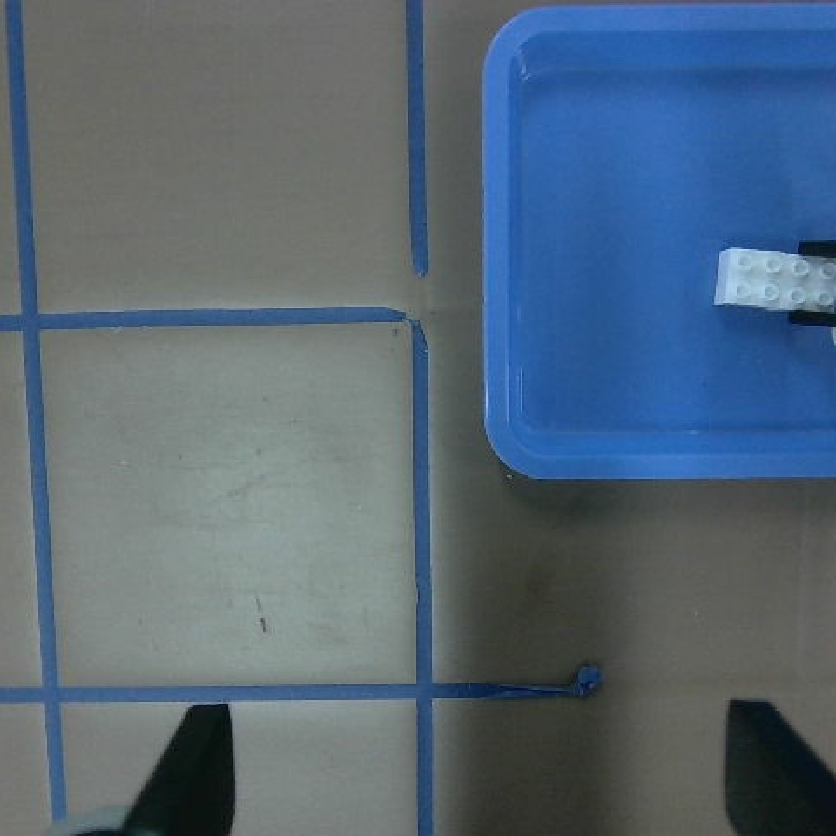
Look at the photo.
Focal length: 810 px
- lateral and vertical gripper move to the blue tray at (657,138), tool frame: Right by 12.6 centimetres / up by 18.9 centimetres
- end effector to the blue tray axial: 34.7 centimetres
